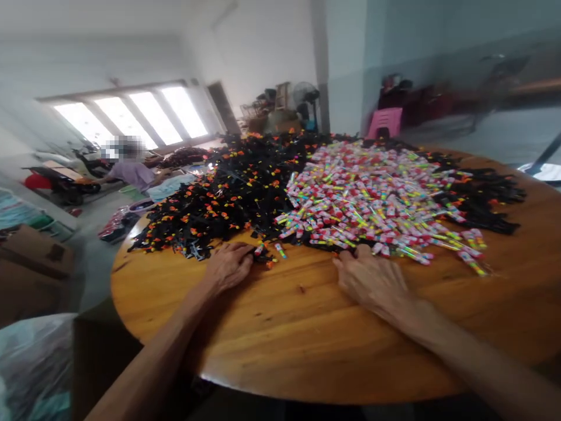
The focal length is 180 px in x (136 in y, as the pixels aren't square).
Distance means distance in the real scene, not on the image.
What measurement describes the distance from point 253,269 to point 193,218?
0.273 m

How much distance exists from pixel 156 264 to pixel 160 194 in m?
1.266

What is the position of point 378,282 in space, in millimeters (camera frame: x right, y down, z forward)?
(130, 128, 250)

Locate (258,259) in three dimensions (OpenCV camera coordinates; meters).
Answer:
(-0.052, 0.146, 0.408)

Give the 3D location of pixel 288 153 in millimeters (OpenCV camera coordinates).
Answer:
(22, -225, 538)

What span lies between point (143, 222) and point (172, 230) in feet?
0.919

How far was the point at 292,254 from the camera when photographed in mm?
406

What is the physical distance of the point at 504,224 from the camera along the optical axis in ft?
1.250

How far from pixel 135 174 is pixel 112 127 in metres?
6.312

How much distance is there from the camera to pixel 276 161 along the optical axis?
18.78 inches

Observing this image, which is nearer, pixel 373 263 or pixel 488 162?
pixel 373 263

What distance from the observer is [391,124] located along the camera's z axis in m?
2.616

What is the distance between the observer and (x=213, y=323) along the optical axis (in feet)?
0.970

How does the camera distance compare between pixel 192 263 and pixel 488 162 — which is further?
pixel 488 162

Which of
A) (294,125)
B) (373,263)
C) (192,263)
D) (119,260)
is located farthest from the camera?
(294,125)

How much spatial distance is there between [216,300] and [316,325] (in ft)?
0.550

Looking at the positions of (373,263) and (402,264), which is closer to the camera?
(373,263)

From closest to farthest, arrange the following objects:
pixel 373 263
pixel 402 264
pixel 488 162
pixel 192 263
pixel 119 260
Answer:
pixel 373 263 → pixel 402 264 → pixel 192 263 → pixel 119 260 → pixel 488 162

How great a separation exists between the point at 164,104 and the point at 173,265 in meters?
8.398

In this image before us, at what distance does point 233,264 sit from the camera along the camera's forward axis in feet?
1.119

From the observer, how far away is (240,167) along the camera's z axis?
1.555 ft

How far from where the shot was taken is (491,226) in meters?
0.381

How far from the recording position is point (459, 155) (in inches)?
24.18
